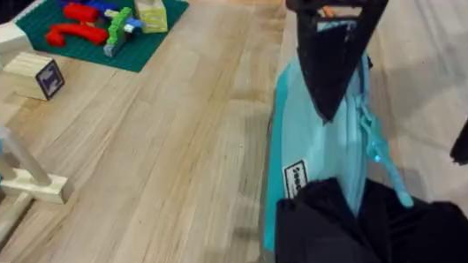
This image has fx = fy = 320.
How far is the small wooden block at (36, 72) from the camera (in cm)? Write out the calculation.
True size ≈ 4.5 cm
Endpoints: (17, 92), (51, 58)
Apparent size = √((51 − 17)² + (92 − 58)²) = 48 px
Distance from the camera = focal length × true size / apparent size = 320 × 4.5 / 48 = 30.0 cm
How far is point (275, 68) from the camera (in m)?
0.385
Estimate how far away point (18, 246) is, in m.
0.222
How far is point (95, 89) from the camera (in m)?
0.324
